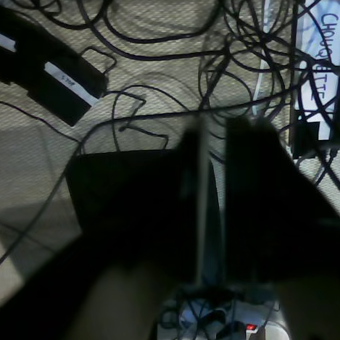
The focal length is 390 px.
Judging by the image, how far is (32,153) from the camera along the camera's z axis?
81.5 centimetres

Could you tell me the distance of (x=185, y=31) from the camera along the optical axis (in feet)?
2.09

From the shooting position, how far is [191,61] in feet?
2.16

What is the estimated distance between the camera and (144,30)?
0.65 metres

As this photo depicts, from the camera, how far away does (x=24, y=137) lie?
0.80 m
